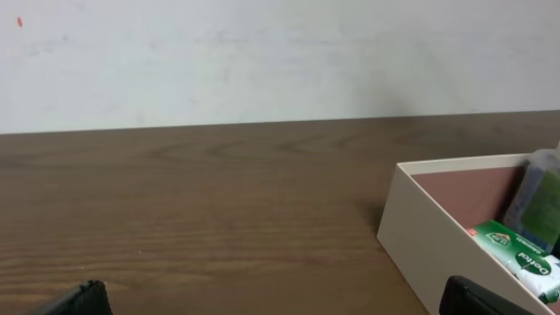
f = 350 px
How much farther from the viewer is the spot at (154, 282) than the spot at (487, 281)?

7.6 centimeters.

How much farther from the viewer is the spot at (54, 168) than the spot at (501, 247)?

12.3 centimeters.

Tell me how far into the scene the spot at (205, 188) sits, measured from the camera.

43.3 centimeters.

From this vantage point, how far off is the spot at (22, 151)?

48.0 centimeters.

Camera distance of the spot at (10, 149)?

48.4 centimeters.

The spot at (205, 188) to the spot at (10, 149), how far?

30.2 centimeters.

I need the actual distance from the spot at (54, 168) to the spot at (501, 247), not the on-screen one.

52.1 centimeters.

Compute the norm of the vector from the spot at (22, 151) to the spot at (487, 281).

56.8 centimeters.

